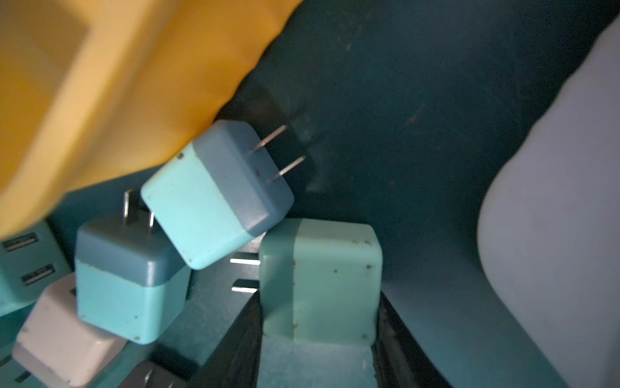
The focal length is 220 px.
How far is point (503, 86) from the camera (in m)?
0.084
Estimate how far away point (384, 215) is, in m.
0.098
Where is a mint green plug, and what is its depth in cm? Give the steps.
Position in the image: (321, 259)
Opposite edges: (259, 277), (380, 285)
Size in the image = √((380 - 259)² + (285 - 277)²) = 121 px
Real size ≈ 4.5 cm
Distance = focal length · real size / size in the image = 220 · 4.5 / 121 = 8.2 cm
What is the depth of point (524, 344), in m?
0.101
